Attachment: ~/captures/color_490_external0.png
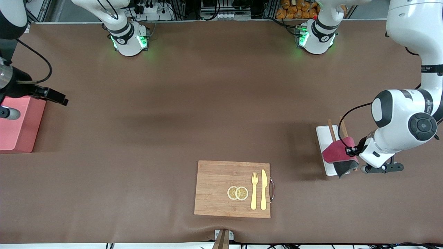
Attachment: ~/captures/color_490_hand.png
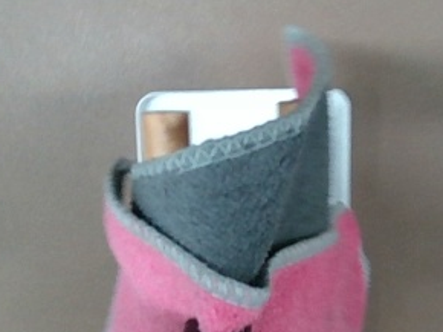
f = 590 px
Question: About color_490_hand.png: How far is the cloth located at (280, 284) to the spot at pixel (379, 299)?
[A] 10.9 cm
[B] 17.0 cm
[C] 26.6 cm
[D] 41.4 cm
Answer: B

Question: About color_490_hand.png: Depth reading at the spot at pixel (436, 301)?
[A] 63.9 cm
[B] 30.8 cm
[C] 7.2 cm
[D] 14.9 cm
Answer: B

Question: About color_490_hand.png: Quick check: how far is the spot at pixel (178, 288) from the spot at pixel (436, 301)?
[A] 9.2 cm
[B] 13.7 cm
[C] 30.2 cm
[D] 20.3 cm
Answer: D

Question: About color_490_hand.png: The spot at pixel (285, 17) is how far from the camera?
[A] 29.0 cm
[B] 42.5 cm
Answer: A

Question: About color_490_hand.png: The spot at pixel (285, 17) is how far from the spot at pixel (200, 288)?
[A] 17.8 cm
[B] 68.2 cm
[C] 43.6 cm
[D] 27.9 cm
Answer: A

